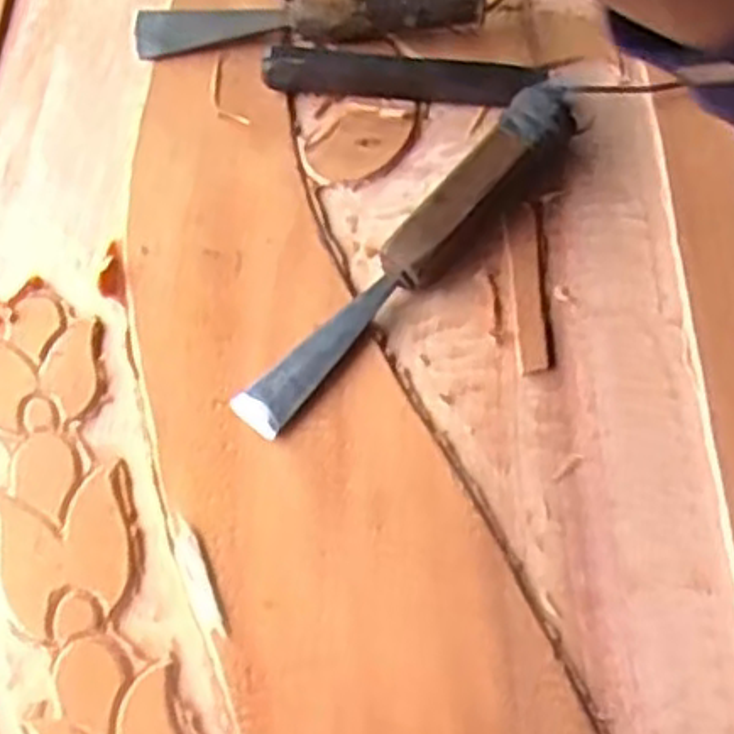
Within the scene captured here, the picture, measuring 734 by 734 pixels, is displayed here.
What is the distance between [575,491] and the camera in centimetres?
44.6

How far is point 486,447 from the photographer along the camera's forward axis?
0.45m

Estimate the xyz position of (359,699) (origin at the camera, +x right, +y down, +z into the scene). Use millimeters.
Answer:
(-3, 128, 406)

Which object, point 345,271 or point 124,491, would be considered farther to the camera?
point 345,271

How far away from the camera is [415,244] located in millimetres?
473

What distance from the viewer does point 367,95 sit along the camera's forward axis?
0.53 metres

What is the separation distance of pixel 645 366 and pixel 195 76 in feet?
0.92

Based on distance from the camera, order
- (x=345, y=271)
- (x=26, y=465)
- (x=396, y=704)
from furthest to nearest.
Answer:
(x=345, y=271)
(x=26, y=465)
(x=396, y=704)

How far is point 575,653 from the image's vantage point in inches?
16.42

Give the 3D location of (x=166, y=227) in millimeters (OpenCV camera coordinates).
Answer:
(-98, -69, 493)

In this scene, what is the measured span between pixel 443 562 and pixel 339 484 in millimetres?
55

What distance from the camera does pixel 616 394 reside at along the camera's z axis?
46.6 centimetres

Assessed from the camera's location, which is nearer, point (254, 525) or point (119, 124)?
point (254, 525)

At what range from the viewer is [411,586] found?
0.42 meters

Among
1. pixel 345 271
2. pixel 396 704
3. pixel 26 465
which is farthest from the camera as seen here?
pixel 345 271

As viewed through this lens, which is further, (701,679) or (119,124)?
(119,124)

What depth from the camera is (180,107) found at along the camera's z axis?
1.728 ft

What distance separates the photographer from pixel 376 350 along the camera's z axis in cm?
46.9

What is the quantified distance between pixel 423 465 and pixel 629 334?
12.1 cm

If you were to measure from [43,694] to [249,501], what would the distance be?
10.6cm

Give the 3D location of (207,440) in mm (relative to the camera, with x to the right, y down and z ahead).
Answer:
(-70, 32, 450)

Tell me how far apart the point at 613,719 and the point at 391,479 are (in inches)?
5.07

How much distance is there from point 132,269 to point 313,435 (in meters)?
0.12
